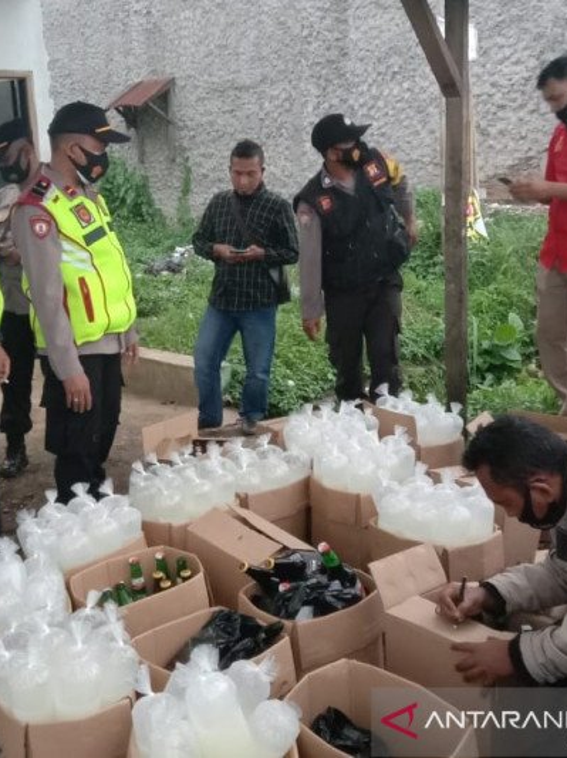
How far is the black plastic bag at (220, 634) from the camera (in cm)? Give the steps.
Edges: (169, 667), (283, 625)
Physical size: about 33.0 cm
Size in the image = sqrt((283 - 169)^2 + (667 - 625)^2) = 121 px
Focal length: about 870 px
Distance from the camera = focal length * physical size / size in the image = 870 * 33.0 / 121 = 237.3 cm
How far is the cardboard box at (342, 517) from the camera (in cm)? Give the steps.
Edges: (312, 475), (365, 570)
Physical size: about 40.4 cm
Size in the image = sqrt((365 - 312)^2 + (570 - 475)^2) = 109 px
Distance from the camera = focal length * physical size / size in the image = 870 * 40.4 / 109 = 322.5 cm
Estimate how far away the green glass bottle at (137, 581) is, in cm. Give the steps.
Edges: (132, 558), (140, 599)
Physical size: about 13.3 cm
Size in the image = sqrt((140 - 132)^2 + (599 - 558)^2) = 42 px
Distance from the camera = focal length * physical size / size in the image = 870 * 13.3 / 42 = 275.5 cm
